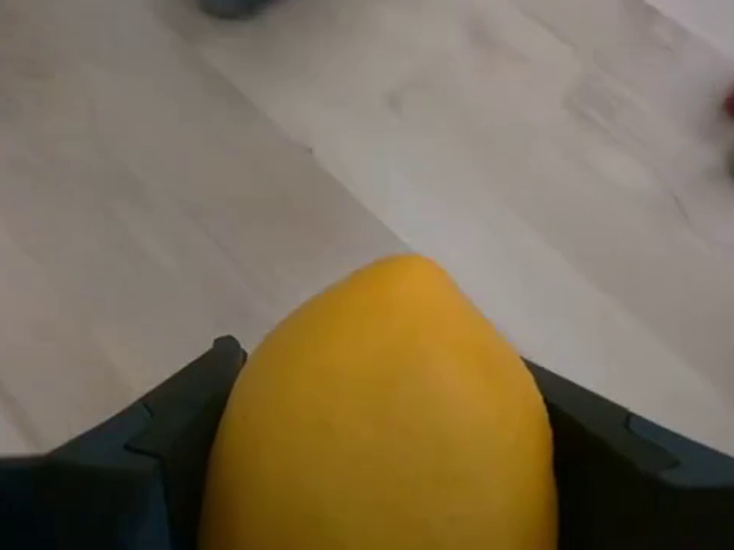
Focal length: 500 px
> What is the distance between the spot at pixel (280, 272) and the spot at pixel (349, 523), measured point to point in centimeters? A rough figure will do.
Measured point to point, the spot at pixel (280, 272) and the spot at pixel (349, 523) are 18 cm apart.
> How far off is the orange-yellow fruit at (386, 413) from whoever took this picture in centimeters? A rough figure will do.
As far as I can tell, the orange-yellow fruit at (386, 413) is 6 cm from the camera.
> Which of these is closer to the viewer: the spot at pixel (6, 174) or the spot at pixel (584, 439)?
Between the spot at pixel (584, 439) and the spot at pixel (6, 174), the nearer to the camera turns out to be the spot at pixel (584, 439).
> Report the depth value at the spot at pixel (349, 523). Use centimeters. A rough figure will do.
The distance between the lens and the spot at pixel (349, 523) is 6 cm.
